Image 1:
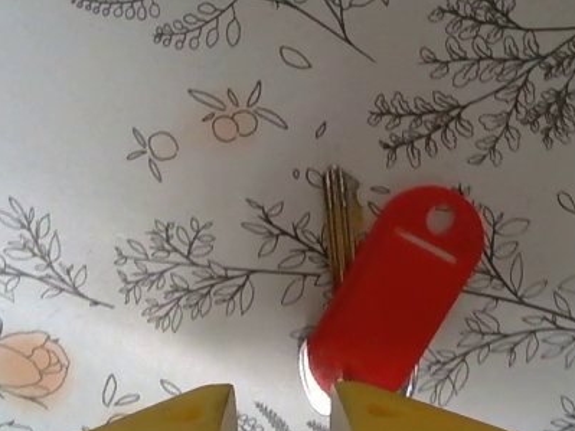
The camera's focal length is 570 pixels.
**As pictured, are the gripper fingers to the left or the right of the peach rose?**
right

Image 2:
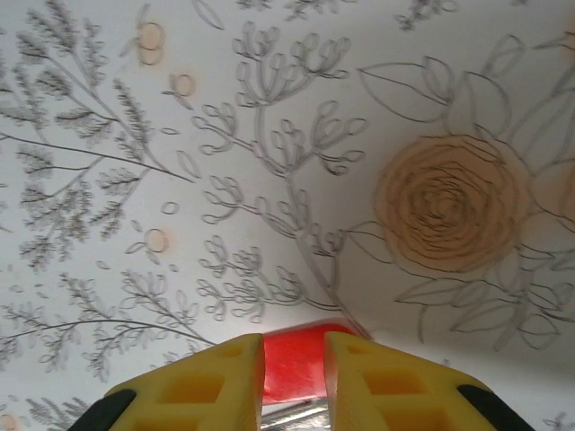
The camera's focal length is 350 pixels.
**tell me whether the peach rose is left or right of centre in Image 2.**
right

